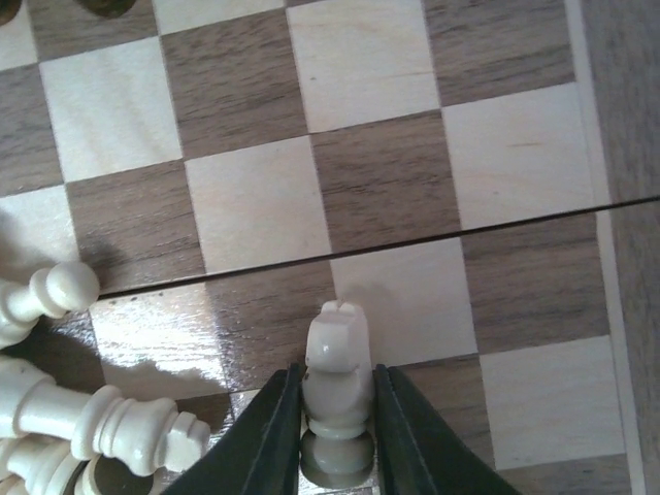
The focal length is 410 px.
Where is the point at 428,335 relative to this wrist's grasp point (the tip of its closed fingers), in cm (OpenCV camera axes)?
(2.2, -1.3, 0.0)

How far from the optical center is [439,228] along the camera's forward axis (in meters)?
0.094

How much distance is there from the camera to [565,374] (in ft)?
0.310

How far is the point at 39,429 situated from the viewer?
0.087 metres

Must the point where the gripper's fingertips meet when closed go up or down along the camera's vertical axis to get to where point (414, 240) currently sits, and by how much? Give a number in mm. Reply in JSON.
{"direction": "up", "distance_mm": 35}

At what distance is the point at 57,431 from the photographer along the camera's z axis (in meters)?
0.087

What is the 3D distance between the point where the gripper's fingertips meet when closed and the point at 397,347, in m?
0.017

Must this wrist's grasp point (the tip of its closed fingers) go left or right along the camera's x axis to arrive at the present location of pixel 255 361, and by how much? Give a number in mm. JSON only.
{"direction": "left", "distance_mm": 20}

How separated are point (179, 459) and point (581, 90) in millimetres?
122

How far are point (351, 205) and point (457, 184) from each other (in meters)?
0.025

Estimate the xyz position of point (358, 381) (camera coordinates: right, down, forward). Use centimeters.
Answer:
(0.7, 2.7, 8.3)

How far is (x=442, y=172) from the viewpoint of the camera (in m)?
0.093

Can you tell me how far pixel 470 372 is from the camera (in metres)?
0.096

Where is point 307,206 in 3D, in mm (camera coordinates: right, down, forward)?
(-4, -10, 95)

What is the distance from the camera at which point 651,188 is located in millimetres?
90

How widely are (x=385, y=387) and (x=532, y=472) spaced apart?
0.050 m

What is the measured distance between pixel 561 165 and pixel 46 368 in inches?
5.28

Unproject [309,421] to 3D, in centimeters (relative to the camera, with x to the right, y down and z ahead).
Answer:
(-0.3, 3.6, 8.5)

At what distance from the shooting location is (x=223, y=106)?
9.4cm

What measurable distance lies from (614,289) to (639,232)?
14 mm

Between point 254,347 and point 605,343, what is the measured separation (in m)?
0.083

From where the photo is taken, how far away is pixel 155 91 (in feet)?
0.312
